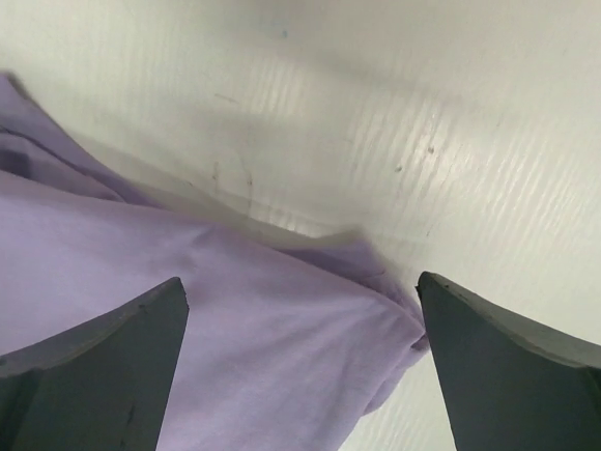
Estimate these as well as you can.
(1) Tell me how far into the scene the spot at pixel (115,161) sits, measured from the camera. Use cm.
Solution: Somewhere near 20.2cm.
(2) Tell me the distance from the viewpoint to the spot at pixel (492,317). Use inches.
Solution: The camera is 3.8in from the spot at pixel (492,317).
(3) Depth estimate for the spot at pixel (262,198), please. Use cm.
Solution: Approximately 20.5cm.
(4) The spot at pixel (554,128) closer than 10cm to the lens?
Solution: no
